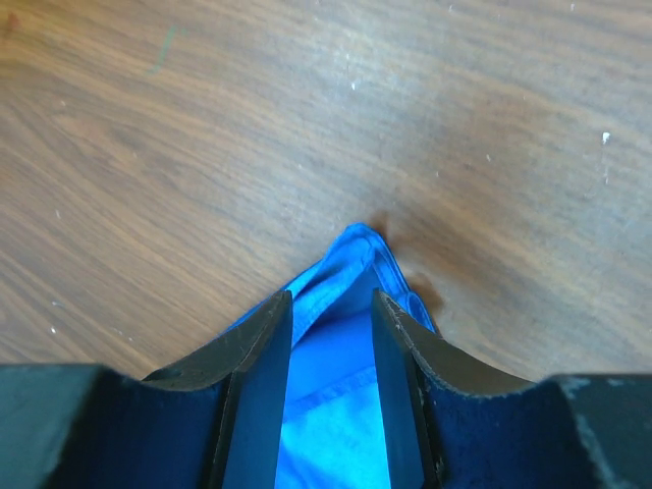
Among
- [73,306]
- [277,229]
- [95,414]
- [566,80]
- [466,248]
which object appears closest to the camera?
[95,414]

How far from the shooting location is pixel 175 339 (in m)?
0.28

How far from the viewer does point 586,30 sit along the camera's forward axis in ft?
0.51

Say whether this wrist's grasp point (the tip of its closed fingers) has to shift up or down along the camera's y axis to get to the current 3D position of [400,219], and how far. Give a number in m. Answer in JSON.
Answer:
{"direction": "up", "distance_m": 0.034}

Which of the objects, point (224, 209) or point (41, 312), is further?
point (41, 312)

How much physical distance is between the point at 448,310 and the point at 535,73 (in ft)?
0.37

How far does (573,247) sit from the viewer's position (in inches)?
6.91

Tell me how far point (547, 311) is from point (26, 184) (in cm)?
35.4

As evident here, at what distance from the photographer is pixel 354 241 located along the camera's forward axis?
20.5 cm

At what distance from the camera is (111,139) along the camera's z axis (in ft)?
0.83

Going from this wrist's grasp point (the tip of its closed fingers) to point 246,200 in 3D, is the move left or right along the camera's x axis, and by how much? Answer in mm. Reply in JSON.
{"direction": "left", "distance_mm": 49}

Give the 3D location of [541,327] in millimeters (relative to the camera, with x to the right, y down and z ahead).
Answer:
(98, 36, 189)

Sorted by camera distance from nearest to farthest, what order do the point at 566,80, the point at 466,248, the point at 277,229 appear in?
the point at 566,80
the point at 466,248
the point at 277,229

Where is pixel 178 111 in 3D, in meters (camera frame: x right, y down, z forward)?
(-0.090, -0.081, 0.231)

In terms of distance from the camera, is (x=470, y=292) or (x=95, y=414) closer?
(x=95, y=414)

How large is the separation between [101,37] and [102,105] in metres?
0.04

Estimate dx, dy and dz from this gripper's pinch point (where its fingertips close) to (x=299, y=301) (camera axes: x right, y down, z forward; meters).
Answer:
(-0.017, 0.009, 0.065)

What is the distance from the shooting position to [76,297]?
0.31 metres

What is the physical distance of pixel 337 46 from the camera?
19.0 centimetres

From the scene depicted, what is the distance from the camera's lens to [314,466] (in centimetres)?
25.0

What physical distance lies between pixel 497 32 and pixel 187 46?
6.27 inches

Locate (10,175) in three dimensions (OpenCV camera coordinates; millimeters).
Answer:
(-244, -57, 298)

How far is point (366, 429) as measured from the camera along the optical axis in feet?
0.76

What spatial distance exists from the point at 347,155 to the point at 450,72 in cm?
6.0

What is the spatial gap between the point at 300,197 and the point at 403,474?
15.8 centimetres

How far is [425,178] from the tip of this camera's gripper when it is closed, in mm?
80
